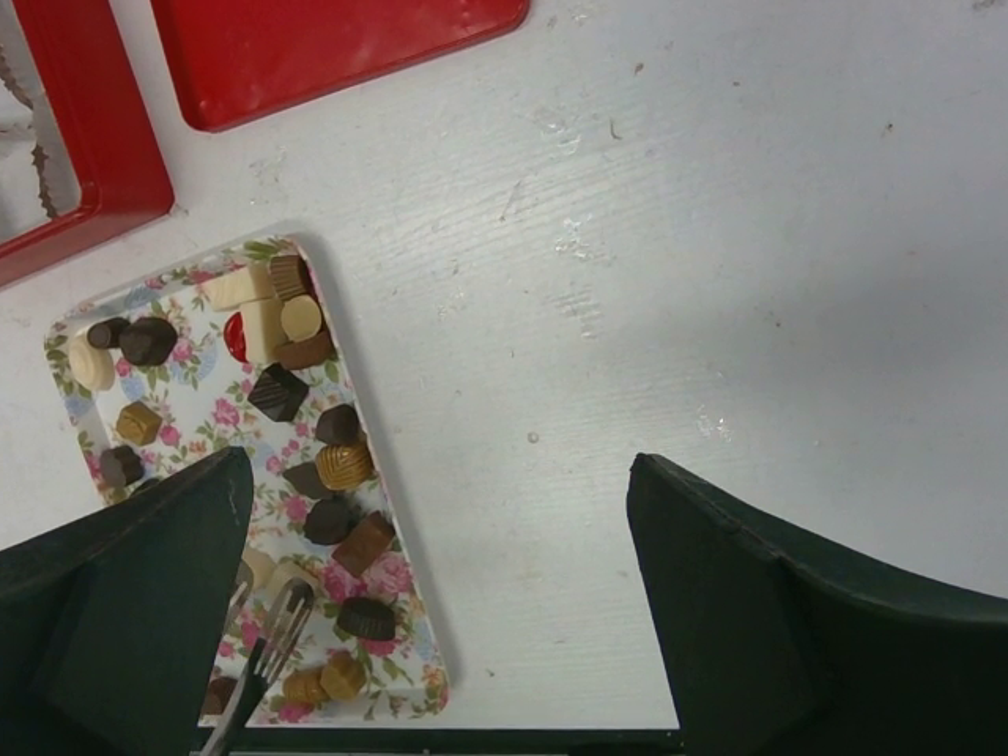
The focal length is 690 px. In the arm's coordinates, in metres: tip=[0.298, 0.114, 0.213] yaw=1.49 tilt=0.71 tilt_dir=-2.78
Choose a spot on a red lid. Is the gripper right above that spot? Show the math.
Red lid: at (259, 55)
Spot straight below the gripper: (587, 321)
Error right in the image ≈ -0.180 m
Error up in the image ≈ 0.134 m
Image right, in the arm's axes = (cos(yaw), sin(yaw)) = (cos(1.49), sin(1.49)) = (0.081, 0.997)
Image up, in the arm's axes = (-sin(yaw), cos(yaw)) = (-0.997, 0.081)
Move = error right × image right + error up × image up = -0.180 × (0.081, 0.997) + 0.134 × (-0.997, 0.081) = (-0.148, -0.169) m
Target = tip + move = (0.298, 0.114) + (-0.148, -0.169) = (0.150, -0.055) m
Distance to move = √((-0.148)² + (-0.169)²) = 0.225 m
Lined up (within 0.02 m)? 0.225 ≥ 0.02, so no
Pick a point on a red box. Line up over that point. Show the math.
Red box: at (74, 38)
Spot straight below the gripper: (587, 321)
Error right in the image ≈ -0.270 m
Error up in the image ≈ 0.142 m
Image right, in the arm's axes = (cos(yaw), sin(yaw)) = (cos(1.49), sin(1.49)) = (0.081, 0.997)
Image up, in the arm's axes = (-sin(yaw), cos(yaw)) = (-0.997, 0.081)
Move = error right × image right + error up × image up = -0.270 × (0.081, 0.997) + 0.142 × (-0.997, 0.081) = (-0.163, -0.258) m
Target = tip + move = (0.298, 0.114) + (-0.163, -0.258) = (0.135, -0.144) m
Distance to move = √((-0.163)² + (-0.258)²) = 0.305 m
Lined up before moving (within 0.02 m)? 0.305 ≥ 0.02, so no
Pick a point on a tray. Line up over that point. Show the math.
Tray: at (194, 389)
Spot straight below the gripper: (587, 321)
Error right in the image ≈ -0.239 m
Error up in the image ≈ -0.056 m
Image right, in the arm's axes = (cos(yaw), sin(yaw)) = (cos(1.49), sin(1.49)) = (0.081, 0.997)
Image up, in the arm's axes = (-sin(yaw), cos(yaw)) = (-0.997, 0.081)
Move = error right × image right + error up × image up = -0.239 × (0.081, 0.997) + (-0.056) × (-0.997, 0.081) = (0.036, -0.243) m
Target = tip + move = (0.298, 0.114) + (0.036, -0.243) = (0.334, -0.129) m
Distance to move = √(0.036² + (-0.243)²) = 0.246 m
Lined up before moving (within 0.02 m)? 0.246 ≥ 0.02, so no
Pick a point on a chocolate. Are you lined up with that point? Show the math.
Chocolate: at (148, 339)
Spot straight below the gripper: (587, 321)
Error right in the image ≈ -0.261 m
Error up in the image ≈ -0.024 m
Image right, in the arm's axes = (cos(yaw), sin(yaw)) = (cos(1.49), sin(1.49)) = (0.081, 0.997)
Image up, in the arm's axes = (-sin(yaw), cos(yaw)) = (-0.997, 0.081)
Move = error right × image right + error up × image up = -0.261 × (0.081, 0.997) + (-0.024) × (-0.997, 0.081) = (0.003, -0.262) m
Target = tip + move = (0.298, 0.114) + (0.003, -0.262) = (0.301, -0.148) m
Distance to move = √(0.003² + (-0.262)²) = 0.262 m
Lined up (within 0.02 m)? 0.262 ≥ 0.02, so no
